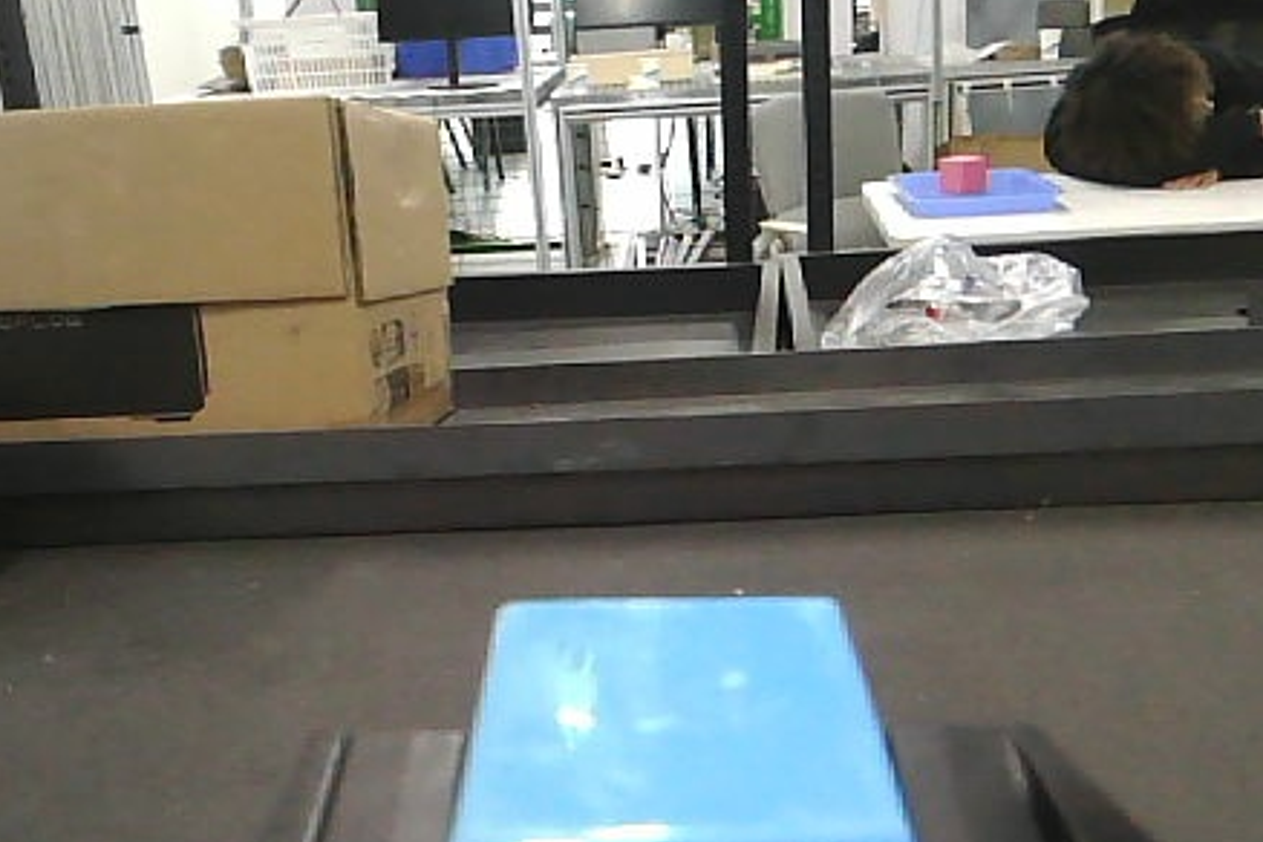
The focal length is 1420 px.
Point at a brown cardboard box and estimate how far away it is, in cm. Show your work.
Position in the image: (165, 269)
Edge pixels: (91, 112), (102, 435)
Apparent size = sqrt((102 - 91)**2 + (435 - 112)**2) = 323 px
Actual size ~ 21.1 cm
Distance from the camera = focal length * actual size / apparent size = 1420 * 21.1 / 323 = 92.8 cm
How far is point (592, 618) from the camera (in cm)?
11.5
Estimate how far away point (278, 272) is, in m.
0.92
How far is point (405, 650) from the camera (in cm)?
79.4
